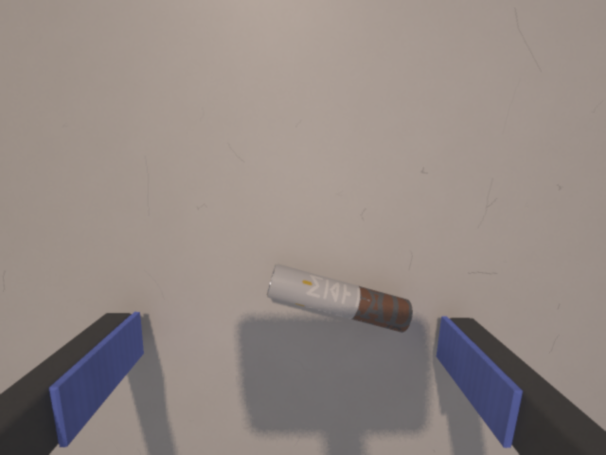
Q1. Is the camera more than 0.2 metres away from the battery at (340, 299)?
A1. No.

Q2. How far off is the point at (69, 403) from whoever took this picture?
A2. 0.064 metres.

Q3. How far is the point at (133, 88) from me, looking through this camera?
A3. 0.082 metres.

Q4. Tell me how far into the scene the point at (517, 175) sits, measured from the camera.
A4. 0.088 metres.

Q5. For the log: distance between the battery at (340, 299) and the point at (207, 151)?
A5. 0.058 metres.

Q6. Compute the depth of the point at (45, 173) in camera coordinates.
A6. 0.086 metres.

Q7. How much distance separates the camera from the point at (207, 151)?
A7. 0.086 metres.

